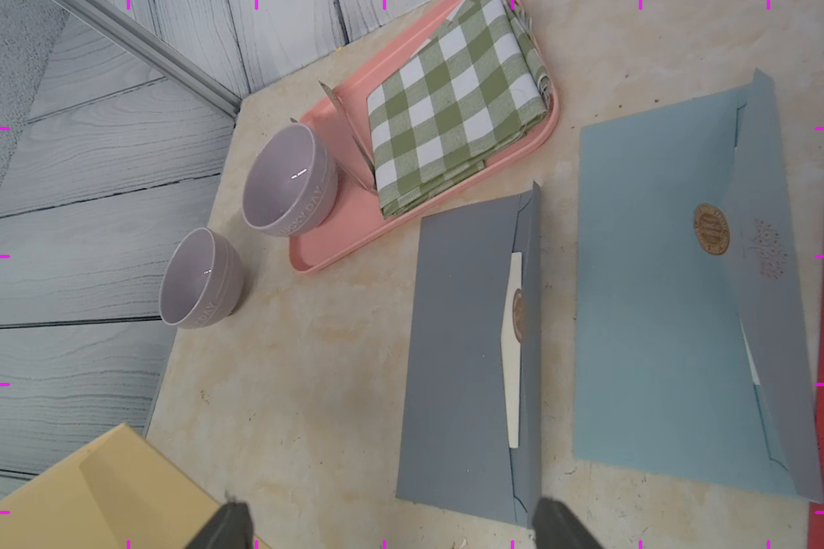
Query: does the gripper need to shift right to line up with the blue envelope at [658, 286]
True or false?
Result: true
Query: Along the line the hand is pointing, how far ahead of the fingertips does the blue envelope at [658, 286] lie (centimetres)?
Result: 17.4 cm
